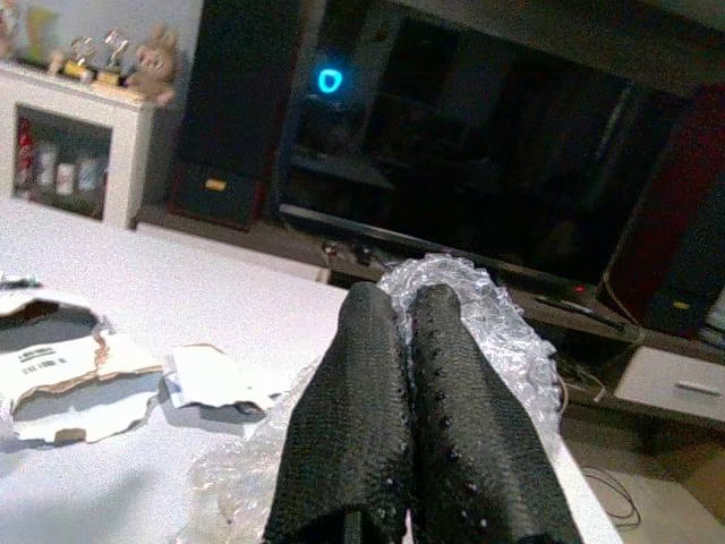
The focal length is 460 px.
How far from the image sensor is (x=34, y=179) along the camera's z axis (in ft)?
4.014

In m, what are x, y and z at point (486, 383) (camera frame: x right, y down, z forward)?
(0.018, 0.017, 0.066)

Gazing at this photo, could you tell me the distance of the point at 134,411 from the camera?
36.1 centimetres

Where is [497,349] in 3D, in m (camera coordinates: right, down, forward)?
(0.035, 0.021, 0.116)

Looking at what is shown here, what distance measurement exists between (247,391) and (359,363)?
13.84 inches

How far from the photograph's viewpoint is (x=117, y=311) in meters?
0.503

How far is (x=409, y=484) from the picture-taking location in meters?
0.058

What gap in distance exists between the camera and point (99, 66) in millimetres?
1364

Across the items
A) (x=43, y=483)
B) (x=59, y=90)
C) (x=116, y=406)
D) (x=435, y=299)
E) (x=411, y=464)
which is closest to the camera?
(x=411, y=464)

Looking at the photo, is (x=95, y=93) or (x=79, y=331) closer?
(x=79, y=331)

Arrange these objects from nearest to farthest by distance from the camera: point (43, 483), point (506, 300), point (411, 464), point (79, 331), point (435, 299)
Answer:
point (411, 464) < point (435, 299) < point (506, 300) < point (43, 483) < point (79, 331)

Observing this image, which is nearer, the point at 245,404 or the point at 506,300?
the point at 506,300

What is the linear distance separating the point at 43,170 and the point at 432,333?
4.824 feet

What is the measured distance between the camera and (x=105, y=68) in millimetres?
1350

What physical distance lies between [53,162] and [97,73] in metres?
0.313

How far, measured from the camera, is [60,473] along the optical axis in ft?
0.964

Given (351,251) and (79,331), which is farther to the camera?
(351,251)

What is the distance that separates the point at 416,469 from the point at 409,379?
0.015m

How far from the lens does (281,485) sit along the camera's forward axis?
5.9 centimetres

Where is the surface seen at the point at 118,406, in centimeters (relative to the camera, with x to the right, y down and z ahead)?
(-19.1, 11.0, 36.0)

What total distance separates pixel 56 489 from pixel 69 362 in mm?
97

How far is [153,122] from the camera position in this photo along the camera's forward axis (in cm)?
122.8
